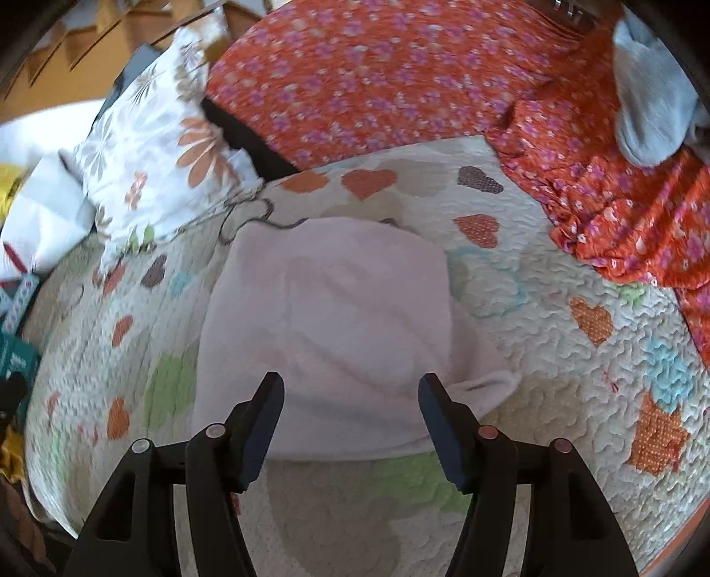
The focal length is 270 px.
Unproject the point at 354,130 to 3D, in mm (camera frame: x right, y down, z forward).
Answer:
(7, -326, 435)

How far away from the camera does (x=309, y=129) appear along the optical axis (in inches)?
16.90

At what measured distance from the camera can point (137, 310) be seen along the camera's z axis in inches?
13.27

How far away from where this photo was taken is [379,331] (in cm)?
18.8

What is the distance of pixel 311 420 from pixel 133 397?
0.819 ft

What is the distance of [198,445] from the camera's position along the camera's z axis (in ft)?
0.20

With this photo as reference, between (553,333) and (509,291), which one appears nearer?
(553,333)

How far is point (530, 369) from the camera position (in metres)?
0.19

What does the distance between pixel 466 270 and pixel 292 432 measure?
0.22 metres

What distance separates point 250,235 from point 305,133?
0.28 metres

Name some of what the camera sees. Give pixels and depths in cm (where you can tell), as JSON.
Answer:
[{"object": "pale pink folded garment", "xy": [328, 319], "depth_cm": 19.9}, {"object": "orange flowered cloth", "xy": [399, 80], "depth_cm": 35.2}, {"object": "heart-patterned quilt", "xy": [554, 390], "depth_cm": 16.8}, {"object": "grey garment", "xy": [648, 106]}]

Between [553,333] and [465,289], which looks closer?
[553,333]

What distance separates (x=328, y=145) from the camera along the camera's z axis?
0.46m

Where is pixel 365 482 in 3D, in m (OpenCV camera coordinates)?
(0.011, 0.122, 0.161)

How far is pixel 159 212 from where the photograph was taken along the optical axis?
1.282 ft

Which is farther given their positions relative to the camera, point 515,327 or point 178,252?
point 178,252

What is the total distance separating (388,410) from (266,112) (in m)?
0.51

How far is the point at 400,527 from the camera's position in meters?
0.14
